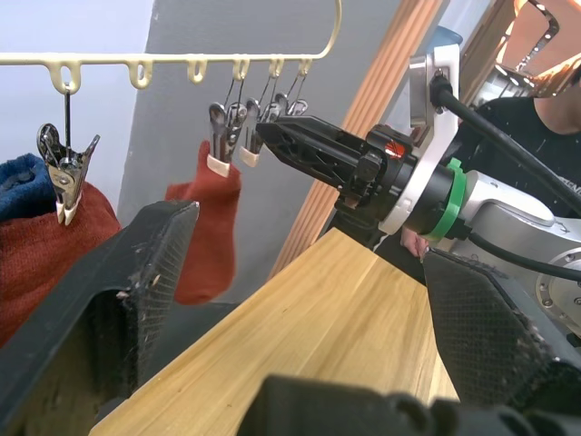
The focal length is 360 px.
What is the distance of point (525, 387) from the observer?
0.205 ft

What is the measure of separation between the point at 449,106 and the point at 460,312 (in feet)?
0.40

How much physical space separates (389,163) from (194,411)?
25.6 cm

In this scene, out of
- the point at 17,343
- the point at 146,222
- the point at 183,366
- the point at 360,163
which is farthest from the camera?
the point at 183,366

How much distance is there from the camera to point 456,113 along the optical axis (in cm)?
17.0

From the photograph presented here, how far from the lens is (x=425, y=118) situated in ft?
0.63

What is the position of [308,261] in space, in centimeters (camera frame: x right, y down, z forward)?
(2.7, 6.2, 54.6)

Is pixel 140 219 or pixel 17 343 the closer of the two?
pixel 17 343

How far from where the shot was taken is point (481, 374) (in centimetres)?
7.3

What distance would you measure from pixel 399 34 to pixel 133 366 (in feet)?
1.58

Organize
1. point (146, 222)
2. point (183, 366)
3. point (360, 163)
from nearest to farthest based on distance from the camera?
point (146, 222)
point (360, 163)
point (183, 366)

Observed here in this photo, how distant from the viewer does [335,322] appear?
0.44 m

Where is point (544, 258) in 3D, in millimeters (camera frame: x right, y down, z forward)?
(142, 21, 197)

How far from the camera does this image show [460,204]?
207 millimetres

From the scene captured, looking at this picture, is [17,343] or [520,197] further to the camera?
[520,197]

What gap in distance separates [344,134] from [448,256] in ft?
0.43

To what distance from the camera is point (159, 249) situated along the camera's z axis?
6.9 centimetres

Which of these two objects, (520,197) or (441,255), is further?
(520,197)

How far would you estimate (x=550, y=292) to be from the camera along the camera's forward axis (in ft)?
0.66

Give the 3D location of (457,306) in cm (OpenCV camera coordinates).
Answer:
(4.0, 2.1, 8.6)

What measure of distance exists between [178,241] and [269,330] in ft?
1.15

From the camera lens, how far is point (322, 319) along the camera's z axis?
1.460 ft
